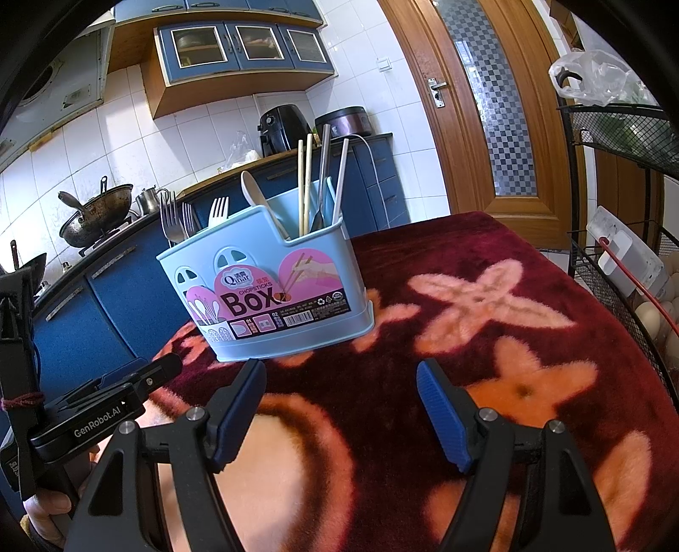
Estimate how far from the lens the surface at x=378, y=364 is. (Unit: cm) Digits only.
19.5

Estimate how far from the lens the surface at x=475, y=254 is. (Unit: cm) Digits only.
29.7

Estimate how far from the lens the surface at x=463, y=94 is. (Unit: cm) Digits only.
93.5

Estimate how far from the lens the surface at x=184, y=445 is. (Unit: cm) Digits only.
5.6

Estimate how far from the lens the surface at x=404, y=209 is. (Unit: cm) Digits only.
155.5

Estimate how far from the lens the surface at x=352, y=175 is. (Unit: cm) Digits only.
116.4

